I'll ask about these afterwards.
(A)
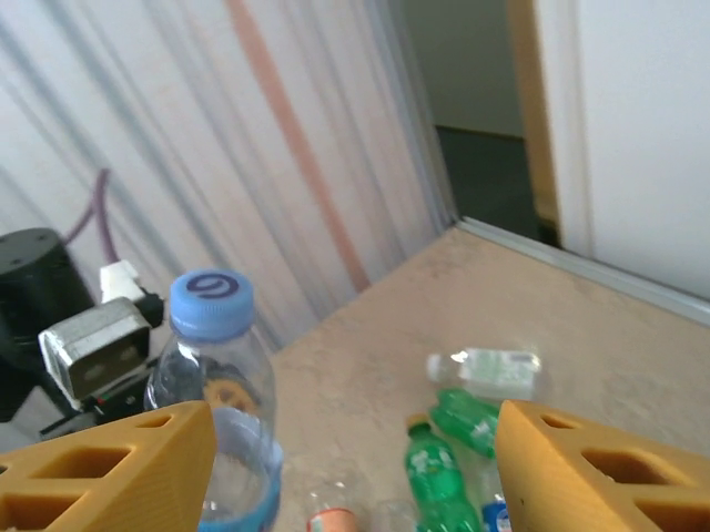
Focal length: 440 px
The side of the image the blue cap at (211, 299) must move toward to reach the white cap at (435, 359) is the right.
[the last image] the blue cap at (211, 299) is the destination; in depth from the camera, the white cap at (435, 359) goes closer
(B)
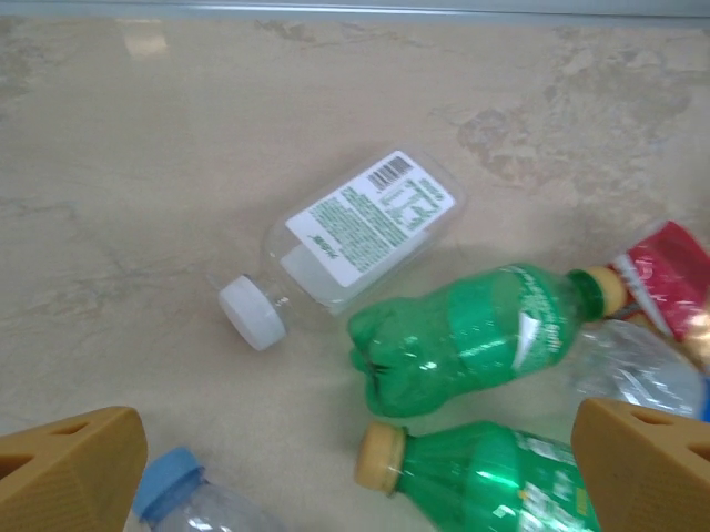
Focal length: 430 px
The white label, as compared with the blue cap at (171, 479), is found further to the right in the image.
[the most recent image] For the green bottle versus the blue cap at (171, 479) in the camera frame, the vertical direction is up.
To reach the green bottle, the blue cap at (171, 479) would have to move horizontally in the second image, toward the right.
